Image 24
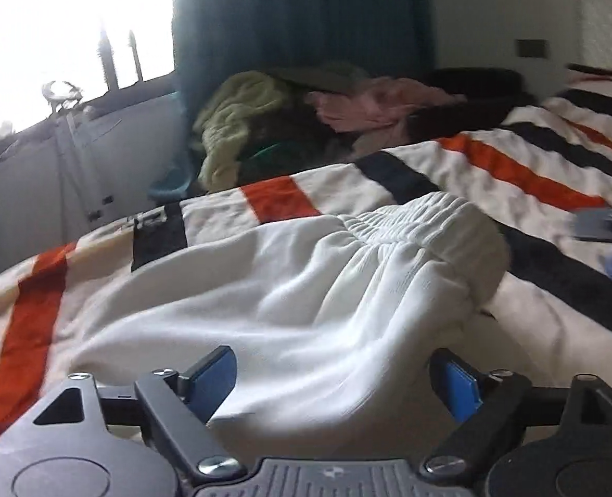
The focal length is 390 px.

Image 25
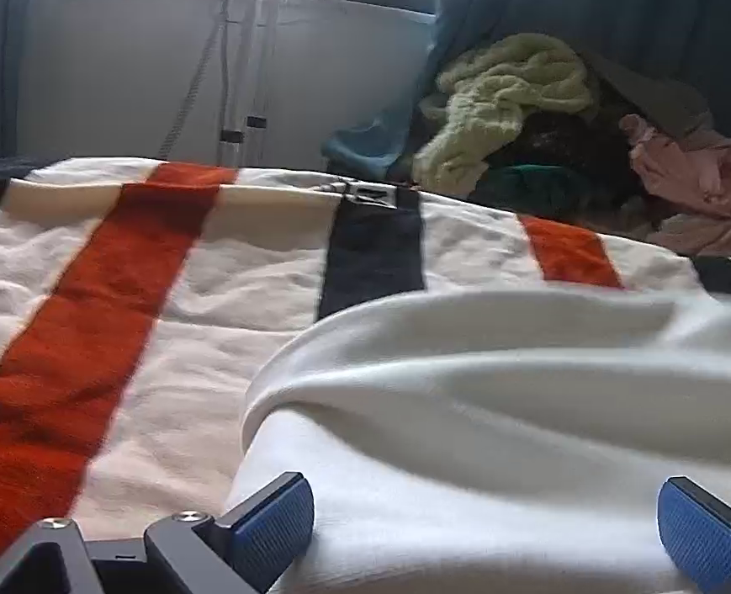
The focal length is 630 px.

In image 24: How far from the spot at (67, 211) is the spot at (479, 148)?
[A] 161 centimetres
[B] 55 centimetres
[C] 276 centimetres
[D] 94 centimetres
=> A
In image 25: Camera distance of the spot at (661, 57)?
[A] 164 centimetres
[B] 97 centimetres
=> A
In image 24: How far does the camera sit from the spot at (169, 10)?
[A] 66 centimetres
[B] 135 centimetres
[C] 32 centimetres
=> B
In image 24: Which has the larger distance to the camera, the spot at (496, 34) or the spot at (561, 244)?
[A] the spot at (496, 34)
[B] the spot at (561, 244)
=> A
